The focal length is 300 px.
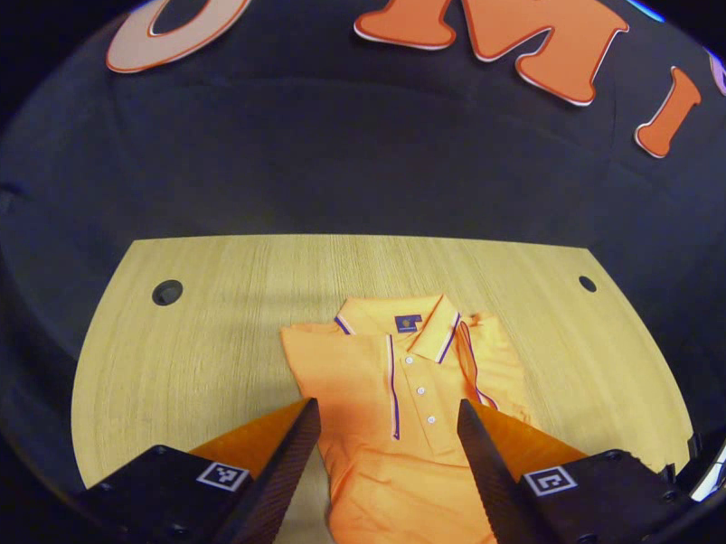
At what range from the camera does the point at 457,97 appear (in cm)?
32.8

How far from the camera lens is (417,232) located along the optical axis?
1.854 ft

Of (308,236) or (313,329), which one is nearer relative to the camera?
(313,329)

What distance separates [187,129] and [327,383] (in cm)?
44.7

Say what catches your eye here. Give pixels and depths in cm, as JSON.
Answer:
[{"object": "shirt", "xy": [400, 426], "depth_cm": 28.9}, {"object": "table", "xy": [193, 371], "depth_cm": 31.6}]

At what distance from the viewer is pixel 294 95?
1.019 ft

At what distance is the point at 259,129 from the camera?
1.137 ft

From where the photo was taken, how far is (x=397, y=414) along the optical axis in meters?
0.301

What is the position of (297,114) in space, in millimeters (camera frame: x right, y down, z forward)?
(-95, -247, 337)

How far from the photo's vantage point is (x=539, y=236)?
0.596 meters

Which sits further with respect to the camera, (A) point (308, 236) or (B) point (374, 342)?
(A) point (308, 236)

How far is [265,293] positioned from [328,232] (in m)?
0.186

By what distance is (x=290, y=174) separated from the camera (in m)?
0.418

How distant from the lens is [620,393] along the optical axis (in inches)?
12.14

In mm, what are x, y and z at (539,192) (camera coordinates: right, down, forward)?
(352, -190, 488)

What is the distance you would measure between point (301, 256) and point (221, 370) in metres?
0.266

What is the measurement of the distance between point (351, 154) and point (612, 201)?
62.3cm
